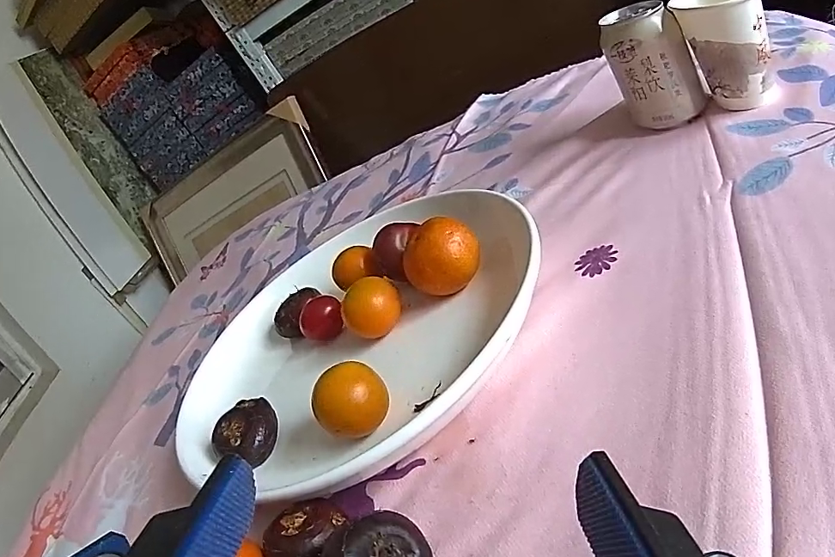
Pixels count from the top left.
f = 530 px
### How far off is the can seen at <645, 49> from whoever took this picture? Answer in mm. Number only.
308

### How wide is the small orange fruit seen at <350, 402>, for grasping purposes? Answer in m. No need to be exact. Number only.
0.04

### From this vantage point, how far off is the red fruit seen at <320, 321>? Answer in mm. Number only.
345

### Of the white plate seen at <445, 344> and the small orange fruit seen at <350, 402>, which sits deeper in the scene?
white plate

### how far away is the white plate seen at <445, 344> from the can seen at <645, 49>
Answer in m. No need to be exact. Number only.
0.25

